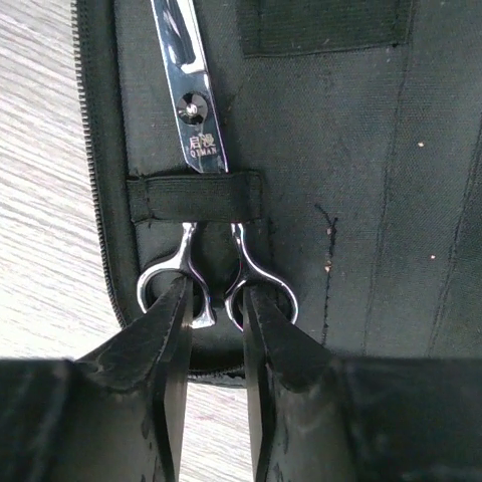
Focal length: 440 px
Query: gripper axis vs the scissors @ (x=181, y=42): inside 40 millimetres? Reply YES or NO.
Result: NO
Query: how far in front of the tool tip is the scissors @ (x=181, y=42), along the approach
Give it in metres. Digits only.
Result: 0.031
